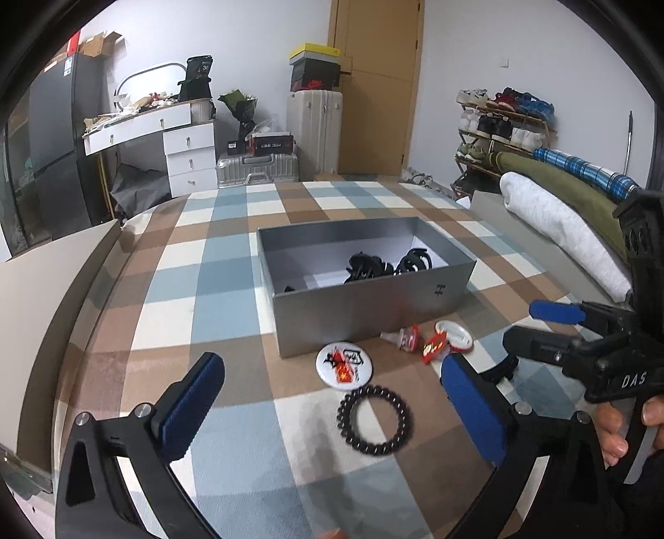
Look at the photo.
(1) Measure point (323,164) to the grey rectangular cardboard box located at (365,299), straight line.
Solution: Approx. 162.3 centimetres.
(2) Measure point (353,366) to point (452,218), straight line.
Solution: Approx. 40.7 centimetres.
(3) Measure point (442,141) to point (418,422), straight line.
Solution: Approx. 225.7 centimetres.
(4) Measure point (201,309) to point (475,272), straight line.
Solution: Approx. 33.6 centimetres.
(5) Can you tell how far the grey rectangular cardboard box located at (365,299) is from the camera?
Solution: Approx. 18.0 centimetres.
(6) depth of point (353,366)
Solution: Approx. 18.1 centimetres.
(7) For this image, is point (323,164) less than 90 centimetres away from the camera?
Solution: No.
